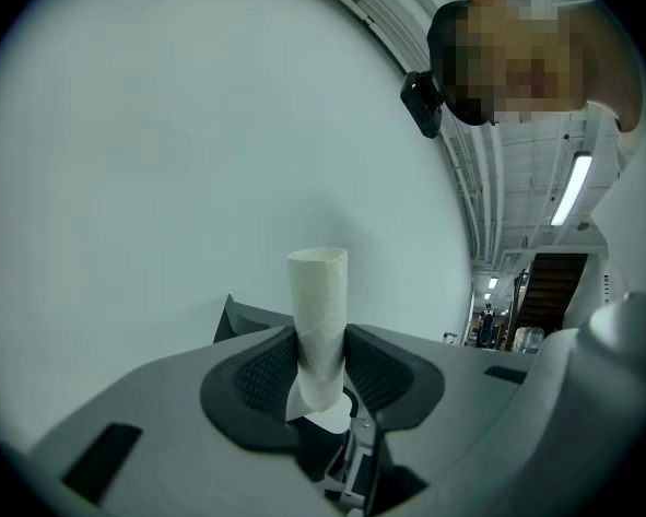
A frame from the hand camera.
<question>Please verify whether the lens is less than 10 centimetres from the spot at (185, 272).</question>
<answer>No.</answer>
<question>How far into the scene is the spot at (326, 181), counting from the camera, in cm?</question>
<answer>31.3 centimetres.</answer>
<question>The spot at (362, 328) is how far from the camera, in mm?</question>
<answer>103 millimetres.</answer>
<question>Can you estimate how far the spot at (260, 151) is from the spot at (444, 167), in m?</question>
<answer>1.455 metres.</answer>
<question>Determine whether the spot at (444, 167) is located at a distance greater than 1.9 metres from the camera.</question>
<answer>No.</answer>
